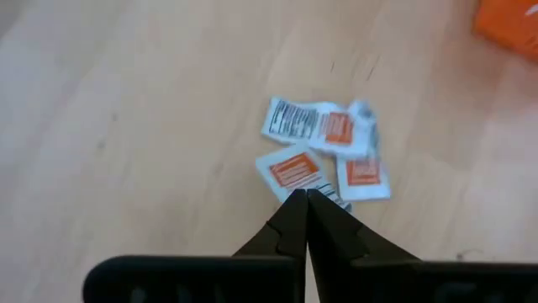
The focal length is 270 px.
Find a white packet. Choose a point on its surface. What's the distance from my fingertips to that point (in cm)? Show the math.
Where the fingertips would meet: pixel (296, 202), depth ≈ 11.0 cm
White packet: pixel (320, 124), depth ≈ 16.0 cm
Ahead = object depth - fingertip depth = 16.0 - 11.0 = 5.0 cm
Right of the fingertips ≈ 1.9 cm
Down from the fingertips ≈ -3.6 cm
Total distance = √(ahead² + right² + down²) = √(5.0² + 1.9² + (-3.6)²) = 6.4 cm
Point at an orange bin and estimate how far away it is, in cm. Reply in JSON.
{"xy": [507, 17], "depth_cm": 17.0}
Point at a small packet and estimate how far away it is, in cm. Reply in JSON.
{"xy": [363, 178], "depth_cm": 16.1}
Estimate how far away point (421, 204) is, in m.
0.17
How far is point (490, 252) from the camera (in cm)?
16.7
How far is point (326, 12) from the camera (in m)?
0.17
